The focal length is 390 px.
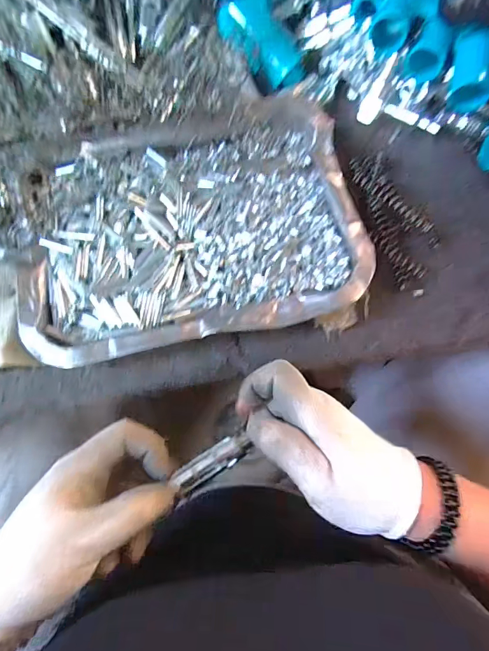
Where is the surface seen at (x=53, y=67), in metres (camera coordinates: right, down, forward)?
(-0.157, -0.212, 0.322)

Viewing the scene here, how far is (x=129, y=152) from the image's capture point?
1.037 ft

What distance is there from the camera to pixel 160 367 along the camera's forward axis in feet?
0.95

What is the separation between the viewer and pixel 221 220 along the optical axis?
1.015ft

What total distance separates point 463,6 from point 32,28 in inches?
13.39

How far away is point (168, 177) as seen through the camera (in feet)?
1.03

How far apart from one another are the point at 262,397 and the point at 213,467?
0.193 ft

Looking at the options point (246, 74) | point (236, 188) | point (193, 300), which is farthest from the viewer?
point (246, 74)

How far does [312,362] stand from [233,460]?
92 mm

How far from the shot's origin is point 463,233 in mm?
326

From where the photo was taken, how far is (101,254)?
0.940 feet

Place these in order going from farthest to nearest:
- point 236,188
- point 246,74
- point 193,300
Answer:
1. point 246,74
2. point 236,188
3. point 193,300

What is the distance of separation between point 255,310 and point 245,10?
0.28 m

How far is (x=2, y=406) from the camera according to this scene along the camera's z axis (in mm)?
275

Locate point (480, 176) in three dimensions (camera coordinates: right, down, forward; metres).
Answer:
(0.209, -0.132, 0.347)

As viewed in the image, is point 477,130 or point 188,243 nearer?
point 188,243

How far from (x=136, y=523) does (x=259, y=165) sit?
0.28 m

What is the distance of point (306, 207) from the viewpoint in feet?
1.04

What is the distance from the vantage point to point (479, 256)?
1.051 ft

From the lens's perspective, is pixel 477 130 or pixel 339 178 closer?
pixel 339 178

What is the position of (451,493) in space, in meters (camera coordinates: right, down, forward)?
(0.130, 0.106, 0.246)

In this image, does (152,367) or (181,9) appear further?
(181,9)

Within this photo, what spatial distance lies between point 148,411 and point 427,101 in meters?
0.42
